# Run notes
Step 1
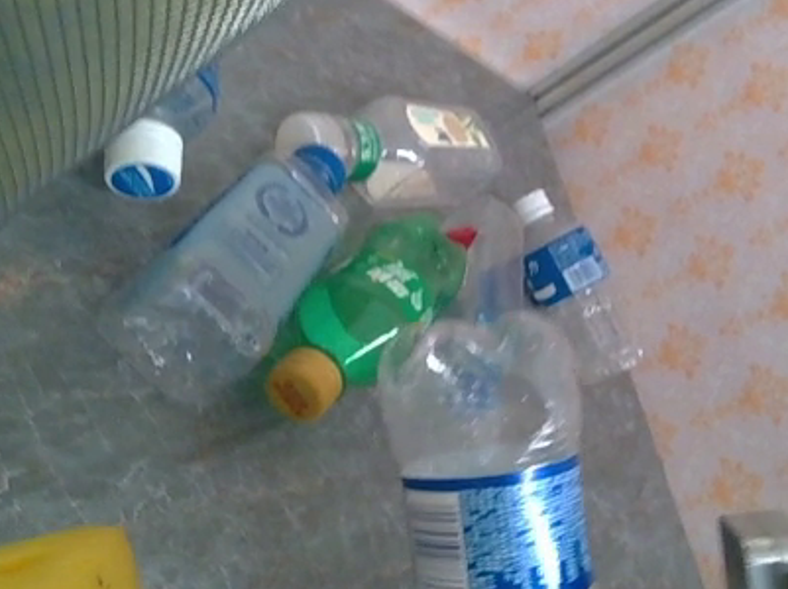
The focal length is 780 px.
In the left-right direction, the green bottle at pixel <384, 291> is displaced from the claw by six centimetres left.
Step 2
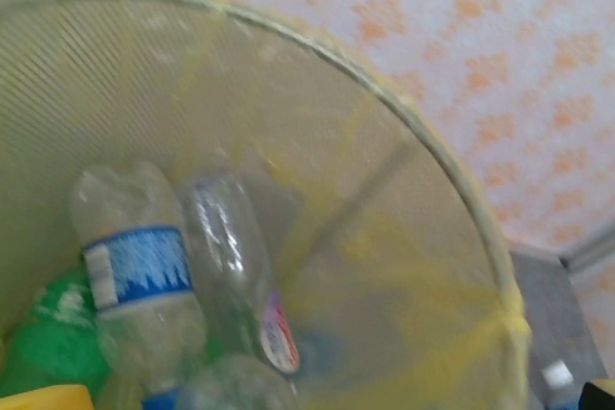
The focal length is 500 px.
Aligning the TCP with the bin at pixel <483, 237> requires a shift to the right.
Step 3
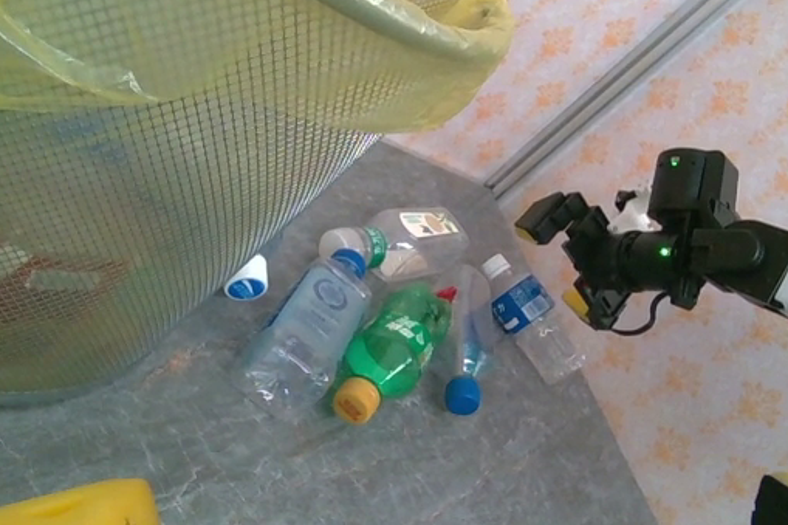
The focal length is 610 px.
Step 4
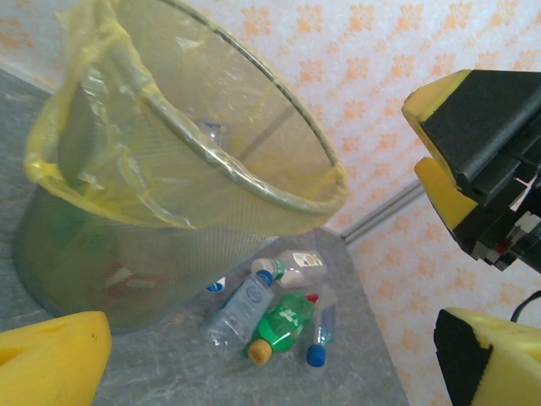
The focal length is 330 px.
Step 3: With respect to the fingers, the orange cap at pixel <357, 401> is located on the left.
